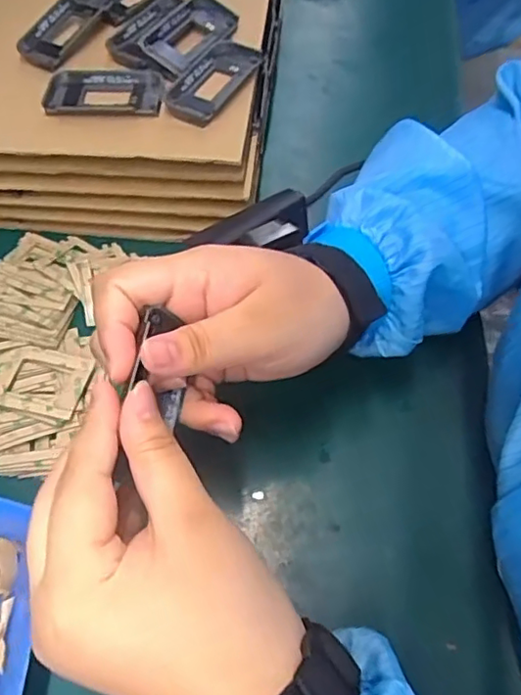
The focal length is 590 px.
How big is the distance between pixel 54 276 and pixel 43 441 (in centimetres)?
11.9

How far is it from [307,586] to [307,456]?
71 mm

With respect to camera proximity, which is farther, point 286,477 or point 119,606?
point 286,477

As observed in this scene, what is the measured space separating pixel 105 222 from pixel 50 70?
11.1 cm

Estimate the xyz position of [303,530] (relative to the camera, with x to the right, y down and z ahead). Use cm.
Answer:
(2.4, 10.1, 32.5)

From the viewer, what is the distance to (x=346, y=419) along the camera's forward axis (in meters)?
0.358

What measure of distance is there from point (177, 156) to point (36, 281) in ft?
0.417

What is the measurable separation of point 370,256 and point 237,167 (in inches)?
4.46

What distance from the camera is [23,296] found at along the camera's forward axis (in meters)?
0.387

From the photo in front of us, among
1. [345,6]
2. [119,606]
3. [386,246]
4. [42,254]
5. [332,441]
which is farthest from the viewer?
[345,6]

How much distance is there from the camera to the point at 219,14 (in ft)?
1.378

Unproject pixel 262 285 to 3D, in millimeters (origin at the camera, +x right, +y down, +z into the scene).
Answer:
(1, -27, 261)

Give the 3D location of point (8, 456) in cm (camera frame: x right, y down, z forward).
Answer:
(-14.4, 6.2, 33.6)

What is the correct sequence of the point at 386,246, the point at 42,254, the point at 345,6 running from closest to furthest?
the point at 386,246, the point at 42,254, the point at 345,6

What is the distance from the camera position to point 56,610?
18.6 centimetres

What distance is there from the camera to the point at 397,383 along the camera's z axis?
1.219 feet

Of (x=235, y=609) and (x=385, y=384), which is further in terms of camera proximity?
(x=385, y=384)

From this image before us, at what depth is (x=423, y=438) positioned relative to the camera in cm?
36.1

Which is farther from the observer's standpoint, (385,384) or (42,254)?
(42,254)

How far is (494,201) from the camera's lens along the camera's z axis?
34.3 centimetres

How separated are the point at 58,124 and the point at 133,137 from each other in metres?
0.056

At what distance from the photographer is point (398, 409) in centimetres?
36.6

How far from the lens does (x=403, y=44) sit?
596 millimetres
